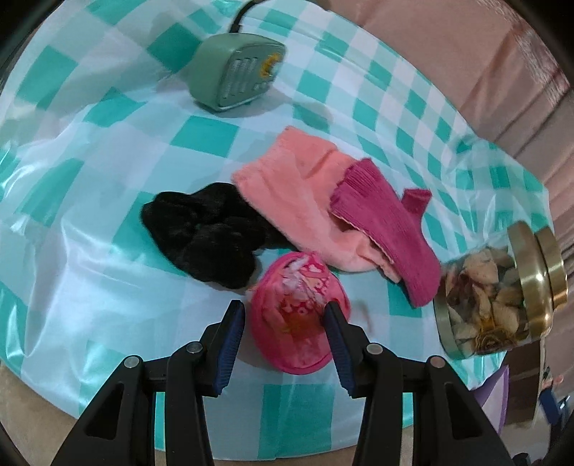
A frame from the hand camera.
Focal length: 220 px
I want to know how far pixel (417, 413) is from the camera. Roughly 5.1 cm
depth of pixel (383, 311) Roughly 17.3 cm
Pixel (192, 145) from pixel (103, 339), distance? Roughly 16.9 cm
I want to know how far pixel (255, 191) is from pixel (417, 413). Roughly 14.2 cm
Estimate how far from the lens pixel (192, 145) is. Roughly 17.2 cm
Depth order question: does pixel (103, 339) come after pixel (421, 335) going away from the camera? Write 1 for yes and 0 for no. 0
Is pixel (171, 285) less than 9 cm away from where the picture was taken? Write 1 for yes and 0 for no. 0
